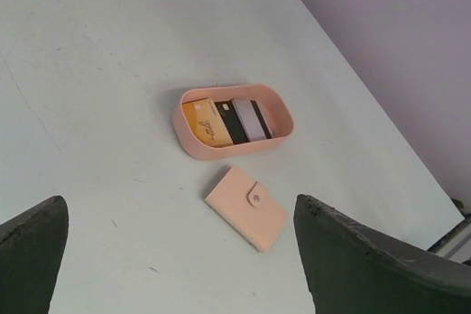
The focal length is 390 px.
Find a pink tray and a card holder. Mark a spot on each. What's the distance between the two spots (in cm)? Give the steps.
Pink tray: pixel (254, 91), depth ≈ 62.8 cm
Card holder: pixel (239, 198), depth ≈ 52.2 cm
Offset in the image plane ≈ 16.7 cm
Depth offset = 62.8 - 52.2 = 10.6 cm
Total distance = √(offset in the image plane² + depth offset²) = √(16.7² + 10.6²) = 19.8 cm
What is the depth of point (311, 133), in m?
0.671
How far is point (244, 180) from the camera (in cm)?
54.0
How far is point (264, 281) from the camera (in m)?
0.498
